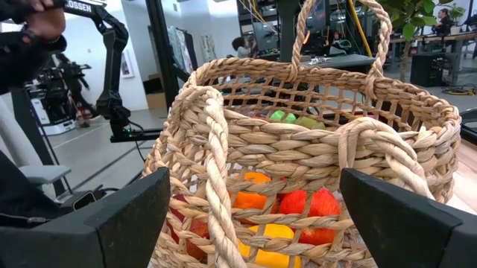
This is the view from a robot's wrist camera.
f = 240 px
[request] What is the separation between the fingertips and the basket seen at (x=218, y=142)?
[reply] 1.1 inches
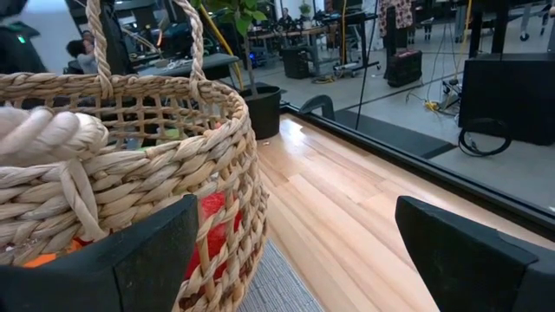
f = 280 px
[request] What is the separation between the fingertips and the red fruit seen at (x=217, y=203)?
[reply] 3.0 inches
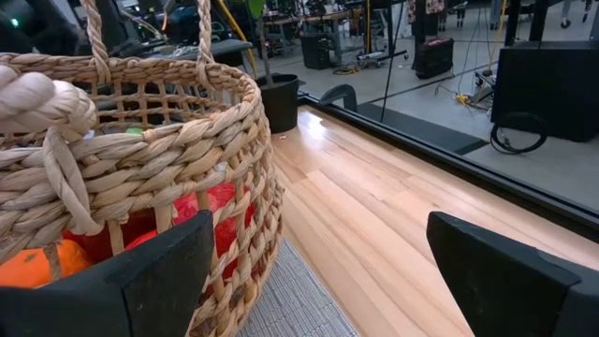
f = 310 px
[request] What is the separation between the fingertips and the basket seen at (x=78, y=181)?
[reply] 3.6 inches
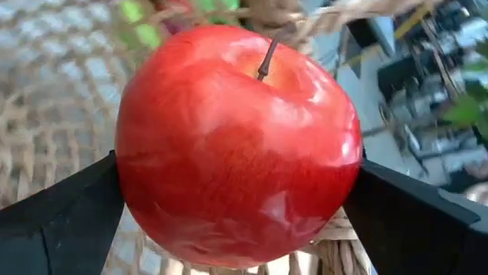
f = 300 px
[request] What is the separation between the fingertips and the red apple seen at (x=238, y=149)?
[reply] 1.3 inches
